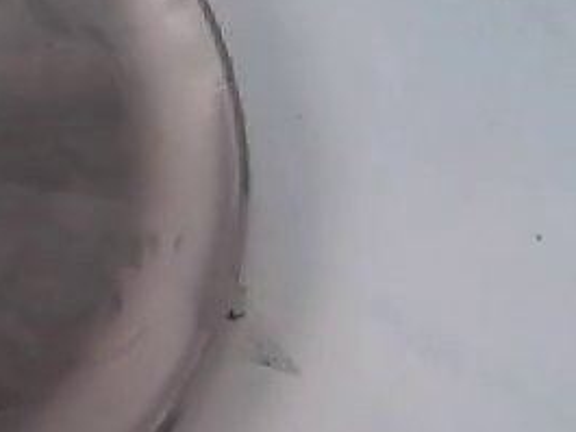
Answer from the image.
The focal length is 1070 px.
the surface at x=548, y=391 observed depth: 299 millimeters
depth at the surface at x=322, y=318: 284 millimeters
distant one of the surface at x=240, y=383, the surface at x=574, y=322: the surface at x=574, y=322
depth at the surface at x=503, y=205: 327 millimeters
